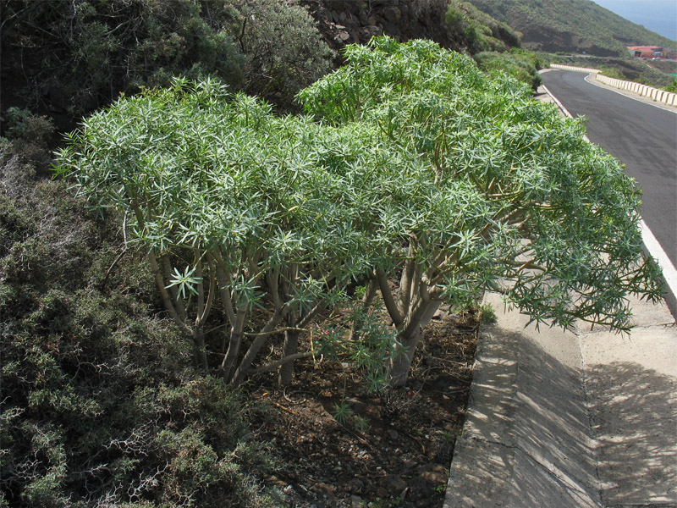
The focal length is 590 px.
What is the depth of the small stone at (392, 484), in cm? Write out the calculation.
Endpoints: (381, 484), (407, 484)
Actual span ≈ 17.6 cm
Span in the image = 407 − 381 = 26 px
Distance from the camera = focal length × actual span / span in the image = 590 × 17.6 / 26 = 399.4 cm
